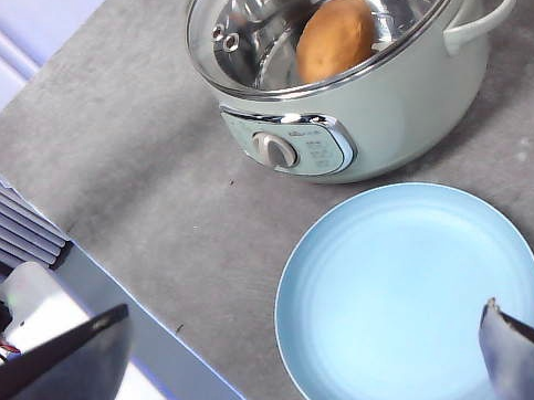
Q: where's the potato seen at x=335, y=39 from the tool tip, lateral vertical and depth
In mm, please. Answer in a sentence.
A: You'd move 24 millimeters to the right, 64 millimeters up and 334 millimeters forward.
